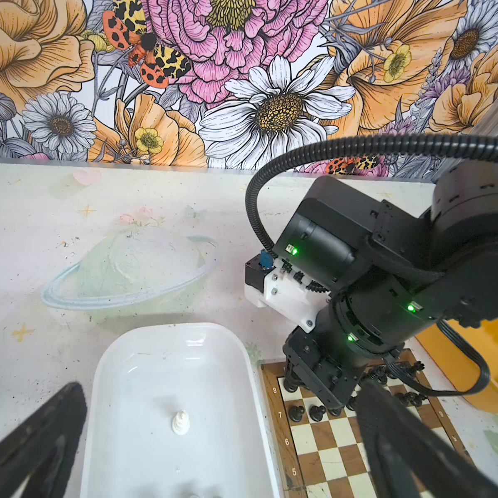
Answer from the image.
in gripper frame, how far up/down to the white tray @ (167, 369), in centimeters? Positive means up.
-21

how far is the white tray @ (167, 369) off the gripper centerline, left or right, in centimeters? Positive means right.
-7

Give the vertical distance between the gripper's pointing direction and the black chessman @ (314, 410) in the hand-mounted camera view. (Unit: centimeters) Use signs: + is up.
-24

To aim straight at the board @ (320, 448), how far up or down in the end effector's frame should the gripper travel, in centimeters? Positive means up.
-25

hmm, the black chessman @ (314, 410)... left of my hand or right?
right

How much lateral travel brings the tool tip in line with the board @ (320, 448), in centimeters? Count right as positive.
11

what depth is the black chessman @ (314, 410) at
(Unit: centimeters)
34

